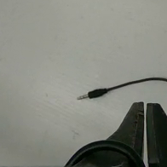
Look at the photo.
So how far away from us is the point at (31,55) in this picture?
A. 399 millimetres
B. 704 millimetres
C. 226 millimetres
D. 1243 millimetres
A. 399 millimetres
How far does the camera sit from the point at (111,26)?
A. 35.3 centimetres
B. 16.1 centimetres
A. 35.3 centimetres
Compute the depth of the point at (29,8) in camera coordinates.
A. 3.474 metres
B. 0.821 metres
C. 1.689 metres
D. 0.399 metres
D. 0.399 metres
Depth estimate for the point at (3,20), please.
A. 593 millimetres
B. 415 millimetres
B. 415 millimetres
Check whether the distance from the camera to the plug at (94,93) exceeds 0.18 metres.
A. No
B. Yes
B. Yes
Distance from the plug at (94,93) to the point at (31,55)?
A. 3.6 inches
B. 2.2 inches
A. 3.6 inches
